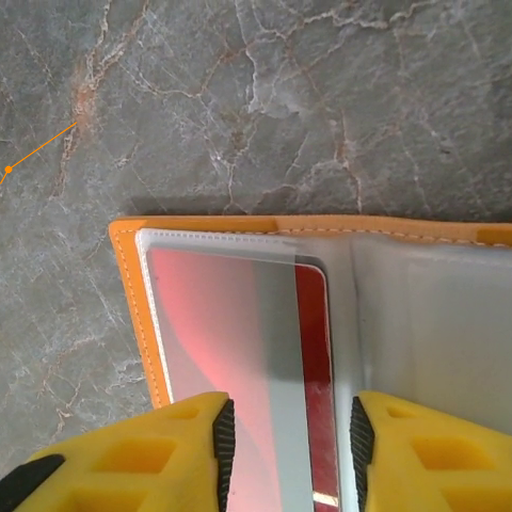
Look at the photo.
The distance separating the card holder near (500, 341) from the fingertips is 46 millimeters.
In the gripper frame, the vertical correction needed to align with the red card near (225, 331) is 9 millimeters up.
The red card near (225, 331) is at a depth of 105 millimeters.
